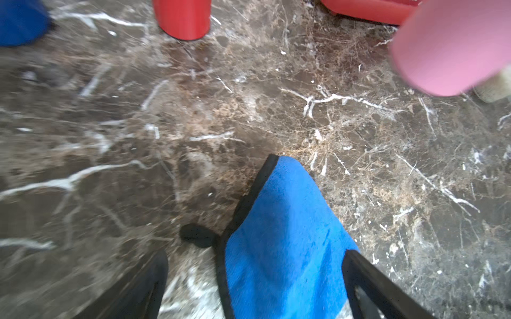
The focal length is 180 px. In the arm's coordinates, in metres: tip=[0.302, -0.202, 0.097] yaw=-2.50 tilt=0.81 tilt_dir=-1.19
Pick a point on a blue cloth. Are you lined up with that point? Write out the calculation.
Blue cloth: pixel (290, 243)
Going straight down, the gripper lands at: (233, 244)
Error right in the image ≈ 0.040 m
Error up in the image ≈ 0.003 m
Image right, in the arm's axes = (cos(yaw), sin(yaw)) = (cos(-2.50), sin(-2.50)) = (-0.801, -0.598)
Image up, in the arm's axes = (-sin(yaw), cos(yaw)) = (0.598, -0.801)
Move = error right × image right + error up × image up = 0.040 × (-0.801, -0.598) + 0.003 × (0.598, -0.801) = (-0.030, -0.026) m
Goal = tip + move = (0.302, -0.202) + (-0.030, -0.026) = (0.272, -0.228) m
Length of the move = √((-0.030)² + (-0.026)²) = 0.040 m
Lined up (within 0.02 m)? 0.040 ≥ 0.02, so no
